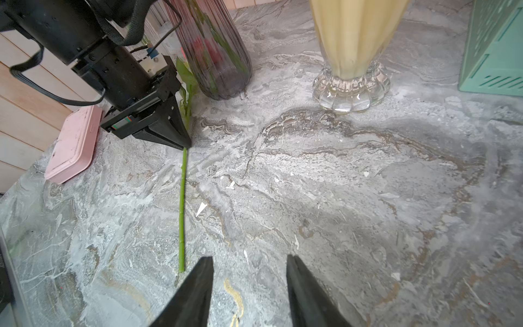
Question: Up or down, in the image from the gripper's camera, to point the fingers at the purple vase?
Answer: Up, as the camera sees it.

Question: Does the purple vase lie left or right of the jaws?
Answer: left

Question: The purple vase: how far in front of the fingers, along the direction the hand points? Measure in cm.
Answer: I'd say 24.8 centimeters.

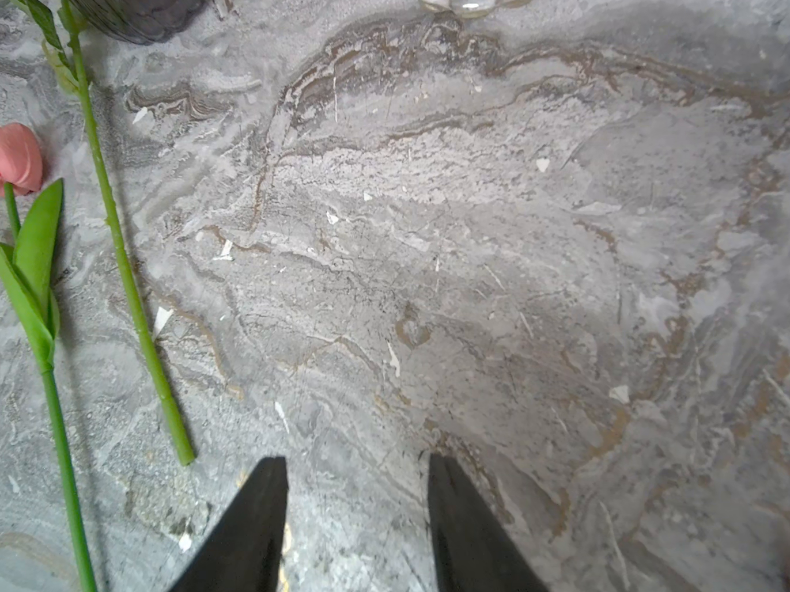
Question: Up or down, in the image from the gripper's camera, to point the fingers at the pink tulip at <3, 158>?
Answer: Up, as the camera sees it.

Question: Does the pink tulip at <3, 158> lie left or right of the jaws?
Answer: left

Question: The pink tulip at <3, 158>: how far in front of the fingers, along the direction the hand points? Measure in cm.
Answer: I'd say 17.6 centimeters.

